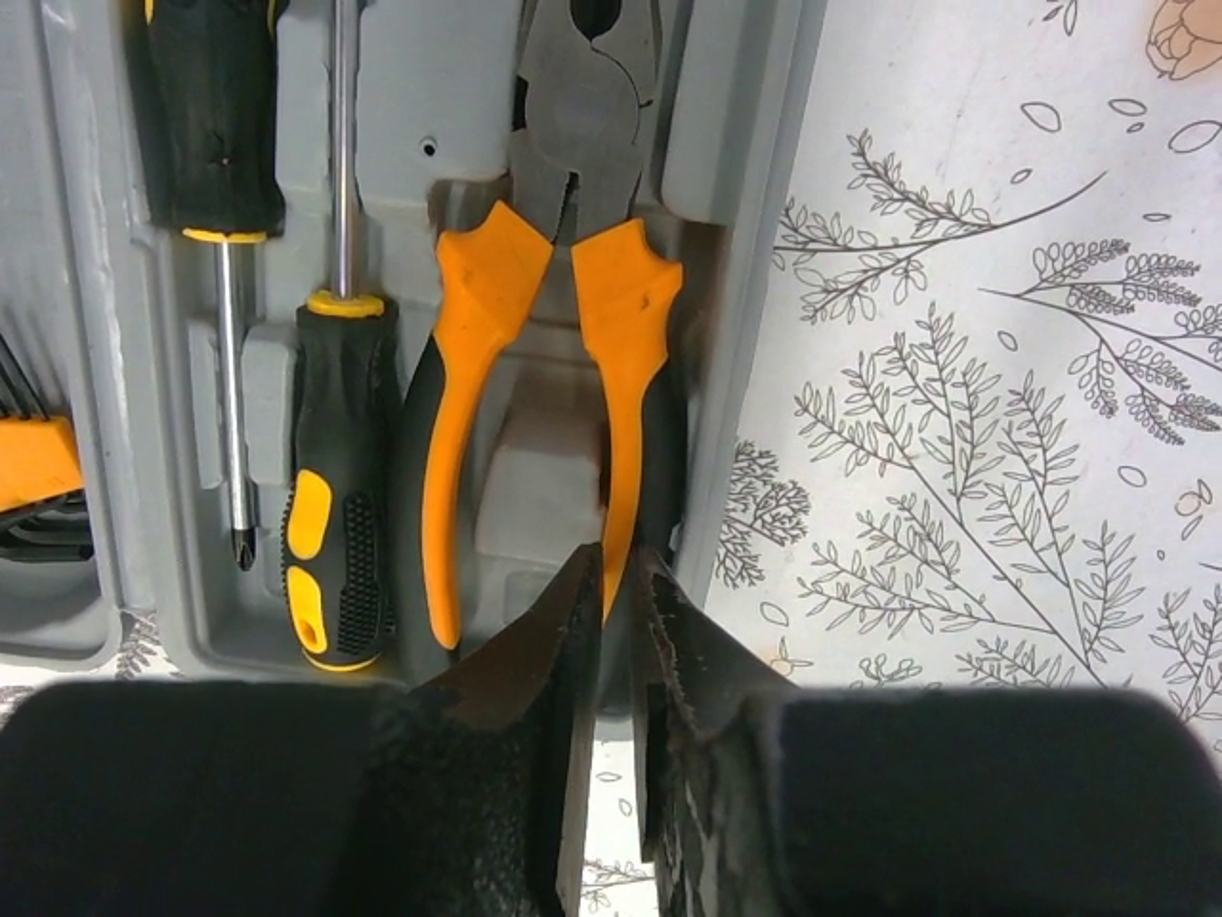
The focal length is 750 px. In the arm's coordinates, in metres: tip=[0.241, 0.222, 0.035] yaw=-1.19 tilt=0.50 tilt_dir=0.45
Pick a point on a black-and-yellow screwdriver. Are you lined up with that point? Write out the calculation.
Black-and-yellow screwdriver: pixel (346, 325)
Where the gripper would land: (621, 497)
Error right in the picture ≈ -0.050 m
Error up in the picture ≈ 0.046 m
Picture right, in the arm's axes = (cos(yaw), sin(yaw)) = (cos(-1.19), sin(-1.19)) = (0.372, -0.928)
Picture up, in the arm's axes = (-sin(yaw), cos(yaw)) = (0.928, 0.372)
Move = error right × picture right + error up × picture up = -0.050 × (0.372, -0.928) + 0.046 × (0.928, 0.372) = (0.024, 0.064) m
New position = tip + move = (0.241, 0.222) + (0.024, 0.064) = (0.265, 0.286) m
Length of the move = √(0.024² + 0.064²) = 0.068 m
Lined up (within 0.02 m)? 0.068 ≥ 0.02, so no
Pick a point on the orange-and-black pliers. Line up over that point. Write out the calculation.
Orange-and-black pliers: pixel (587, 85)
Where the gripper would land: (621, 497)
Error right in the picture ≈ -0.004 m
Error up in the picture ≈ 0.086 m
Picture right, in the arm's axes = (cos(yaw), sin(yaw)) = (cos(-1.19), sin(-1.19)) = (0.372, -0.928)
Picture up, in the arm's axes = (-sin(yaw), cos(yaw)) = (0.928, 0.372)
Move = error right × picture right + error up × picture up = -0.004 × (0.372, -0.928) + 0.086 × (0.928, 0.372) = (0.078, 0.036) m
New position = tip + move = (0.241, 0.222) + (0.078, 0.036) = (0.319, 0.258) m
Length of the move = √(0.078² + 0.036²) = 0.086 m
Lined up to begin with (within 0.02 m)? 0.086 ≥ 0.02, so no
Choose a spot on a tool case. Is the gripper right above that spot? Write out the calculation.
Tool case: pixel (107, 300)
Where the gripper would land: (621, 497)
Error right in the picture ≈ -0.097 m
Error up in the picture ≈ 0.051 m
Picture right, in the arm's axes = (cos(yaw), sin(yaw)) = (cos(-1.19), sin(-1.19)) = (0.372, -0.928)
Picture up, in the arm's axes = (-sin(yaw), cos(yaw)) = (0.928, 0.372)
Move = error right × picture right + error up × picture up = -0.097 × (0.372, -0.928) + 0.051 × (0.928, 0.372) = (0.011, 0.109) m
New position = tip + move = (0.241, 0.222) + (0.011, 0.109) = (0.252, 0.331) m
Length of the move = √(0.011² + 0.109²) = 0.110 m
Lined up (within 0.02 m)? 0.110 ≥ 0.02, so no
